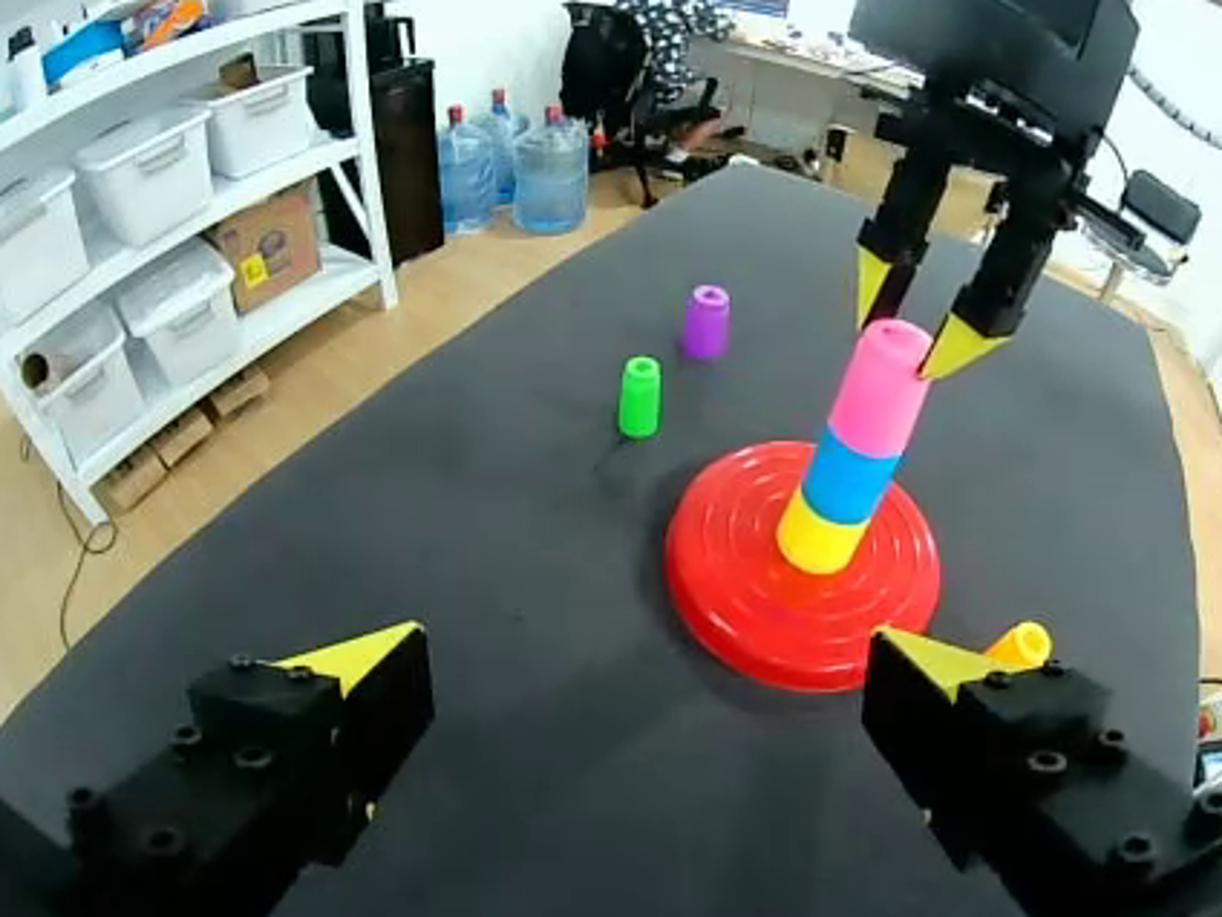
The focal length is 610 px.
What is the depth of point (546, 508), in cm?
37.9
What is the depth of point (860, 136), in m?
1.255
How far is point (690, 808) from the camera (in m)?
0.249
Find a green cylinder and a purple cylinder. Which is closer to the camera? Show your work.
Green cylinder: pixel (638, 402), depth ≈ 41.5 cm
Purple cylinder: pixel (710, 307), depth ≈ 47.6 cm
Compare the depths: 41.5 < 47.6
Closer to the camera: green cylinder
